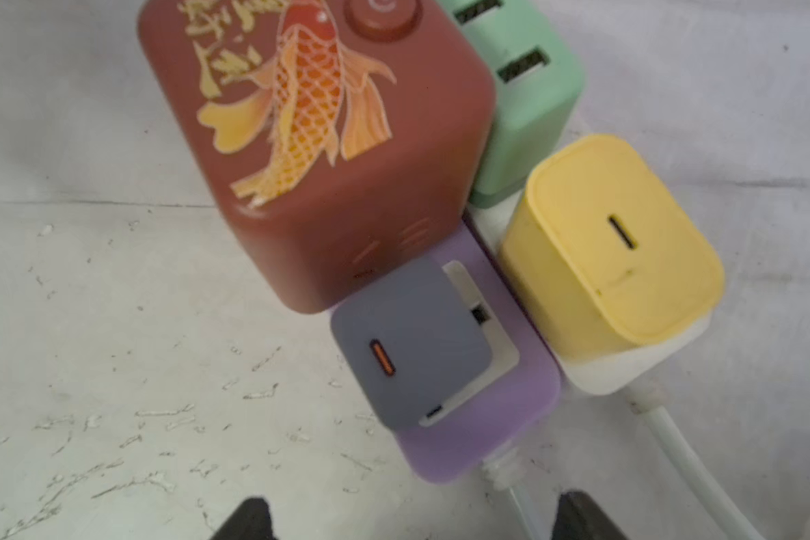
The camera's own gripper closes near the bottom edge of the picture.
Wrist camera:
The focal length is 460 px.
Operator: If I want the fingers aimed exactly at the red cube socket seen at (329, 89), how do I shift them without going forward in cm?
Robot: 1.6 left, 7.6 up
Operator: After going 1 cm forward, am I still short of the red cube socket seen at (329, 89)? Write 1 for yes and 0 for no.
Robot: 1
